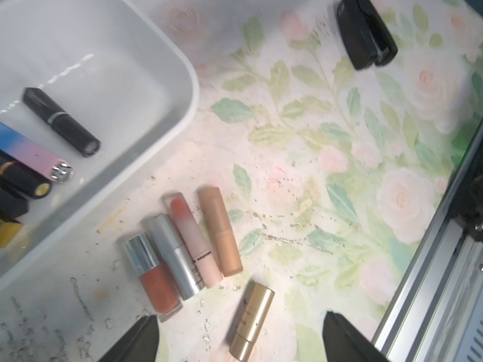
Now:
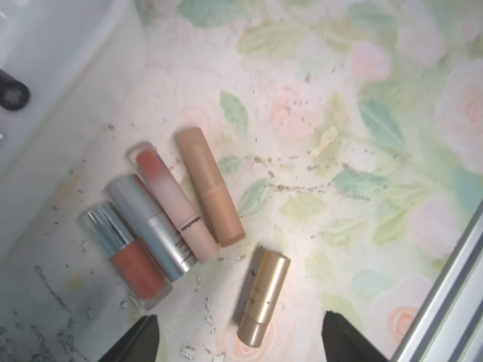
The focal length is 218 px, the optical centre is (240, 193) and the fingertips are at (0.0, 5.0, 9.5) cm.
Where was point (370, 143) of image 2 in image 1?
[334, 213]
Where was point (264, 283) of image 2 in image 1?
[254, 308]
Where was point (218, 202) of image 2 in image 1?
[226, 242]
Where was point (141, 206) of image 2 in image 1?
[170, 238]
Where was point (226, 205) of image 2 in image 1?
[231, 245]
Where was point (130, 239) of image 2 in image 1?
[157, 263]
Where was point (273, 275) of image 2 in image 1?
[262, 302]
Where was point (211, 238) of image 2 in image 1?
[217, 269]
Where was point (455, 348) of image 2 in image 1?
out of view
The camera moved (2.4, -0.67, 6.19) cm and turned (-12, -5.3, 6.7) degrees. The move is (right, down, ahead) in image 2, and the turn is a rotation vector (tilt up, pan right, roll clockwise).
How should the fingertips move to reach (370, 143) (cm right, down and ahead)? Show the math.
Same point in image 1: (334, 213)
Lens distortion: small, but non-square pixels can throw off triangulation
Depth by eye ≈ 17.9 cm
Right of the camera ≈ 10.7 cm
Down from the camera ≈ -3.9 cm
Offset = (right, down, depth) - fingertips = (10.7, -3.9, 17.9) - (0.0, 5.0, 9.5) = (10.7, -8.9, 8.4) cm
Would the fingertips close on that exact spot? no
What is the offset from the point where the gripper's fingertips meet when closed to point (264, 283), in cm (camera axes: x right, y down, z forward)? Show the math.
Same point in image 1: (254, 308)
Lens distortion: small, but non-square pixels can throw off triangulation
Depth by eye ≈ 15.4 cm
Right of the camera ≈ 1.7 cm
Down from the camera ≈ 5.9 cm
Offset = (right, down, depth) - fingertips = (1.7, 5.9, 15.4) - (0.0, 5.0, 9.5) = (1.7, 0.9, 5.9) cm
Would the fingertips close on that exact spot? no
